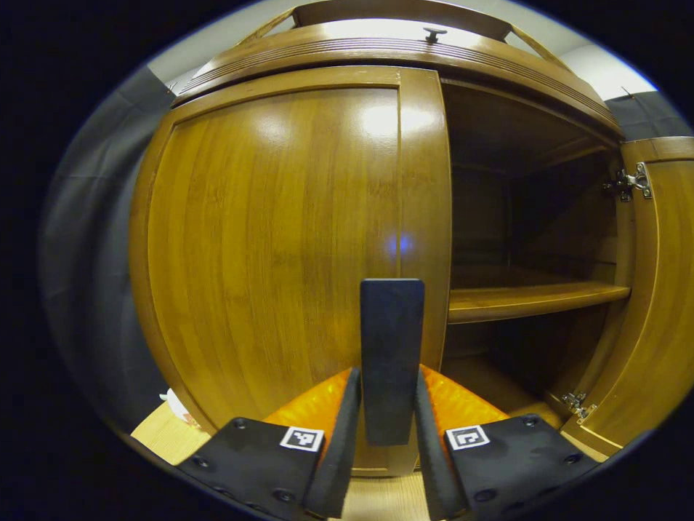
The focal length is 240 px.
Question: What's the 3D distance the dark flat handle at <392, 359> to the surface at <307, 249>? Answer in a sentence.
Answer: The surface at <307, 249> lies at a distance from the dark flat handle at <392, 359> of about 87 mm.

Question: What is the depth value of the surface at <458, 363>? Tell me briefly.
Answer: The camera depth at the surface at <458, 363> is 469 mm.

Question: Taking 60 mm as the threshold, is the dark flat handle at <392, 359> beyond it from the camera?
Answer: yes

Question: Give me the range from the camera to the surface at <307, 249>. Answer in a sentence.
Answer: The surface at <307, 249> appears at a camera distance of 141 mm.

Question: which is nearer, the surface at <399, 328> or the surface at <530, 395>
Answer in a sentence.
Answer: Of the two, the surface at <399, 328> and the surface at <530, 395>, the one nearest the camera is the surface at <399, 328>.

